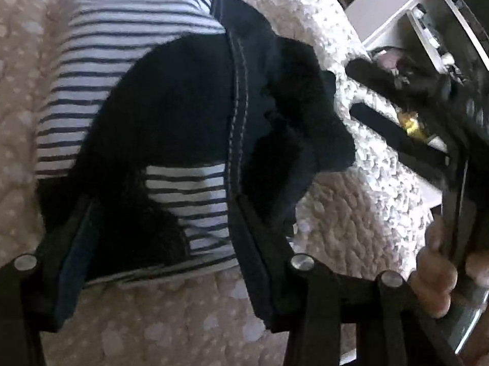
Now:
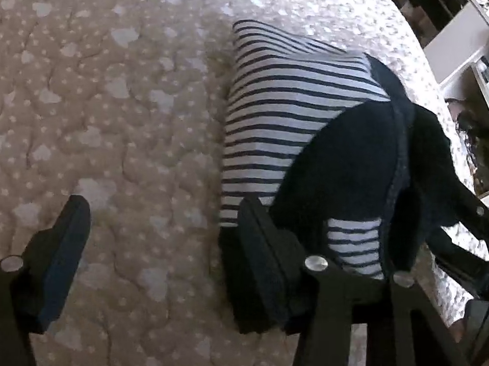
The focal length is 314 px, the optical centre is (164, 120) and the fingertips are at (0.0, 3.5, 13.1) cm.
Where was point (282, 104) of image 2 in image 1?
[84, 50]
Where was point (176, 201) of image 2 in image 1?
out of view
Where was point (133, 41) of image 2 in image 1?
out of view
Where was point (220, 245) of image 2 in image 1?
[39, 198]
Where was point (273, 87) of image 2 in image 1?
[76, 35]
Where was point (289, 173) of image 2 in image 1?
[96, 120]
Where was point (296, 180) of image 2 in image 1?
[103, 127]
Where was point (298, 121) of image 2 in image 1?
[101, 65]
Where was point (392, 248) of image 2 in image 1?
[252, 199]
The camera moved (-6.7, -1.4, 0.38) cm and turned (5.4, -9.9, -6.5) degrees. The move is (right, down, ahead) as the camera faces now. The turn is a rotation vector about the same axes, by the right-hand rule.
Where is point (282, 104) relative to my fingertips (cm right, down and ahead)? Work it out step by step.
Match in image 1: (84, 50)
Lens distortion: small
Corrected for the turn = (84, 50) rotated by (-5.4, 9.9, 6.5) degrees = (147, 77)
Shift in x = 147 - 282 = -135 px
Pixels from centre = 147 - 164 = -17 px
Depth = (focal length * move right - pixels from centre * move ahead) / shift = (314 * (-6.7) - (-17) * 0.38) / (-135) = (-2103.8 - (-6.46)) / (-135) = -2097.34 / (-135) = 15.5 cm
Right of the camera ≈ 6.1 cm
Down from the camera ≈ -0.8 cm
Offset = (right, down, depth) - fingertips = (6.1, -0.8, 15.5) - (0.0, 3.5, 13.1) = (6.1, -4.3, 2.4) cm
Would the fingertips close on that exact spot? no
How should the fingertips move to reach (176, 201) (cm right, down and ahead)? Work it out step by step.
Match in image 1: out of view, so can't triangulate
Depth by eye ≈ 14.8 cm
Right of the camera ≈ 0.6 cm
Down from the camera ≈ 4.0 cm
Offset = (right, down, depth) - fingertips = (0.6, 4.0, 14.8) - (0.0, 3.5, 13.1) = (0.6, 0.5, 1.7) cm
Would the fingertips close on that exact spot? no
